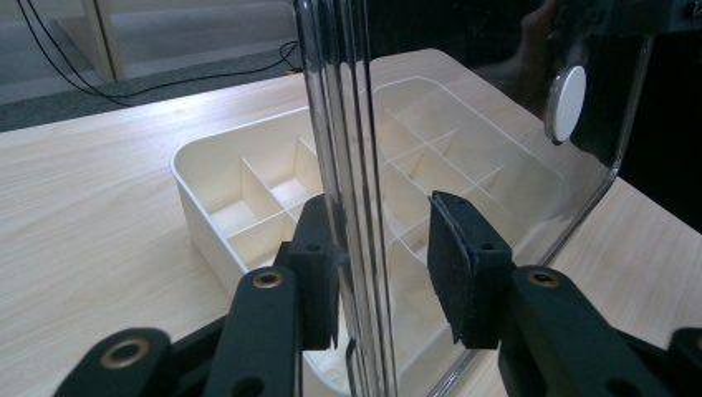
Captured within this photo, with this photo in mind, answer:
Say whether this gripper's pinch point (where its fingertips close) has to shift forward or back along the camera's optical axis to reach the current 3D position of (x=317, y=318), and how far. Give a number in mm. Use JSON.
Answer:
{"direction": "back", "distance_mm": 37}

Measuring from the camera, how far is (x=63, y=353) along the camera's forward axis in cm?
21.4

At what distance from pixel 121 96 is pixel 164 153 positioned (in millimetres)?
1174

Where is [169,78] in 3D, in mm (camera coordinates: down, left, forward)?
(-471, 710, 1398)

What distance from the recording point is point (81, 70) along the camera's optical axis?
1286 millimetres

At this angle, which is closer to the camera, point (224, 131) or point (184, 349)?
point (184, 349)

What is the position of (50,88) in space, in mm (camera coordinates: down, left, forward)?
(-372, 1013, 1200)

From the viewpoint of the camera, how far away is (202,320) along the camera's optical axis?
0.25 meters

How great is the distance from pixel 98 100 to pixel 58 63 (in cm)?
21.7

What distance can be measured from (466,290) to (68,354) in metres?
0.25

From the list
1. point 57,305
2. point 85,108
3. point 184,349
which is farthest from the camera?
point 85,108

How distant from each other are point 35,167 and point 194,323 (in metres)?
0.19

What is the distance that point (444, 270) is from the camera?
0.288ft

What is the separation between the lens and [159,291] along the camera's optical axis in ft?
0.82

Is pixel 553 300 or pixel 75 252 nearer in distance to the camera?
pixel 553 300

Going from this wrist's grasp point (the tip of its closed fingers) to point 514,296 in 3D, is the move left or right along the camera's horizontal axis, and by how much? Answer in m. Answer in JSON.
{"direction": "right", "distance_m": 0.021}

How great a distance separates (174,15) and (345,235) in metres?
1.66

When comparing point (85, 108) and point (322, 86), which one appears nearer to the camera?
point (322, 86)

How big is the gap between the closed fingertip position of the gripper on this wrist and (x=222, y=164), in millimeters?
198

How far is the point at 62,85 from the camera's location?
4.004ft

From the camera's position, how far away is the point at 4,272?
0.23 m

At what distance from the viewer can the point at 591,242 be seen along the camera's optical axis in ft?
1.33

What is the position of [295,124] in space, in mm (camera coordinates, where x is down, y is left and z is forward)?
(-63, 47, 306)

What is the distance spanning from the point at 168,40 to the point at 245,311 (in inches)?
64.98

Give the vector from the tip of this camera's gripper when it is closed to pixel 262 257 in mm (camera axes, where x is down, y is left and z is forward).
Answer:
(38, 79, 167)

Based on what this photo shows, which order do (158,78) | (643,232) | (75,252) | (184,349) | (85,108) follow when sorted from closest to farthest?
(184,349), (75,252), (643,232), (85,108), (158,78)

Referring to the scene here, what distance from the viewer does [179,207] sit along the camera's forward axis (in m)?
0.30
